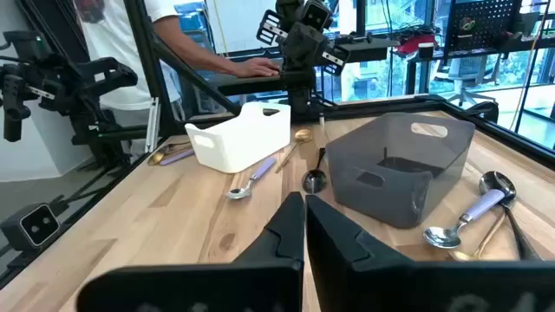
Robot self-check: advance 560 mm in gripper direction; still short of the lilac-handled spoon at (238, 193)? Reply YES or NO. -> NO
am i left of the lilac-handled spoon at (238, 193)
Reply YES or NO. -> NO
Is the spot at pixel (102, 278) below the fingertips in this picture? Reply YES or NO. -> YES
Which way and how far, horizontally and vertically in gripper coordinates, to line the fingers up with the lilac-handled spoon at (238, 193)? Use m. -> left: 0.08; down: 0.15
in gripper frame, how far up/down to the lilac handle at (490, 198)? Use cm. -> down: 12
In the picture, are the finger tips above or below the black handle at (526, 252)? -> above
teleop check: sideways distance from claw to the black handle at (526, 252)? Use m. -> right: 0.24
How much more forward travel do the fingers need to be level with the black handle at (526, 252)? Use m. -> 0.14
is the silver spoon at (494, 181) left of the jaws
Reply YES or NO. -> NO
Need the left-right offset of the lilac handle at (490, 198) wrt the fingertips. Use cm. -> right: 25
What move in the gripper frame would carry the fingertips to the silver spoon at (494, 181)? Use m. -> right: 0.27; down: 0.11; forward: 0.24
